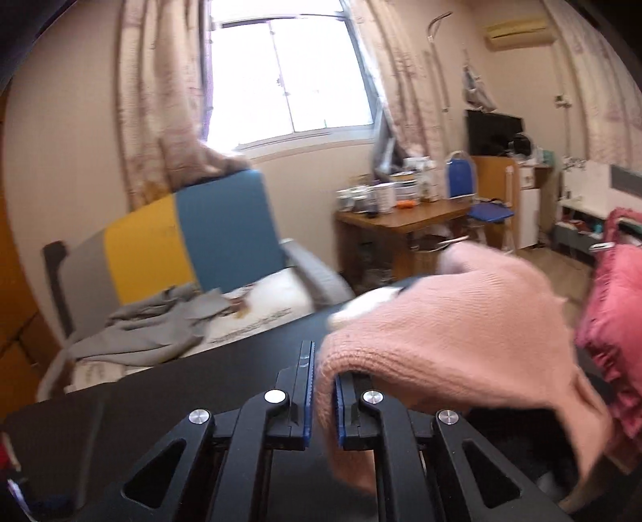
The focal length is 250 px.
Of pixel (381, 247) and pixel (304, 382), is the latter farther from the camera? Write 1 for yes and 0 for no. 0
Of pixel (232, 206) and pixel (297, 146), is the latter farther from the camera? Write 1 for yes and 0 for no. 1
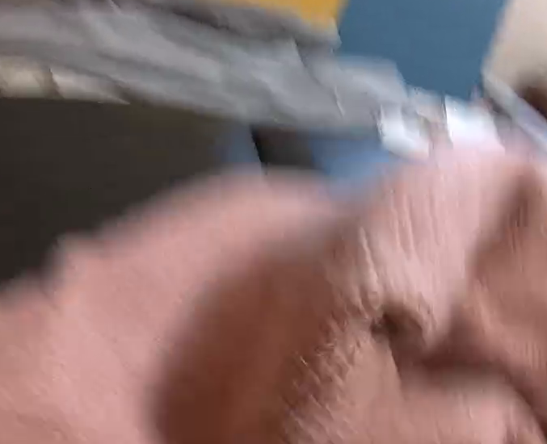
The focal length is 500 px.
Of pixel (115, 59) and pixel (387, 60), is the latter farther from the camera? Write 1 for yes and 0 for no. 1
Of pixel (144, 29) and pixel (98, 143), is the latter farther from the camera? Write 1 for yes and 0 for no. 0
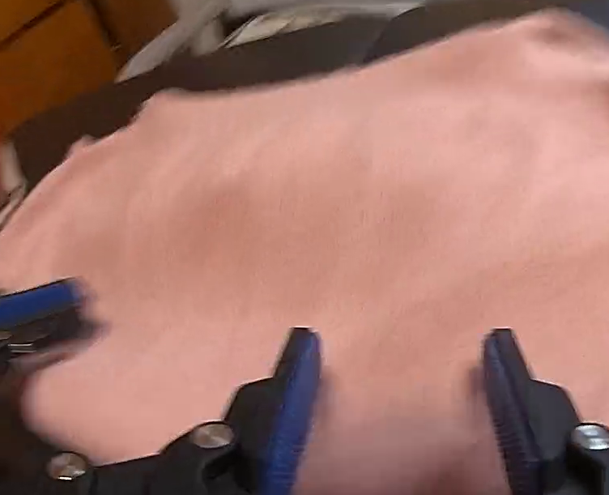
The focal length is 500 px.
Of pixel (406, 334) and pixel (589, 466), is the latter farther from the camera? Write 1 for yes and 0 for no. 0
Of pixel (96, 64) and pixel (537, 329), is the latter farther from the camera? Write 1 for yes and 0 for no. 0
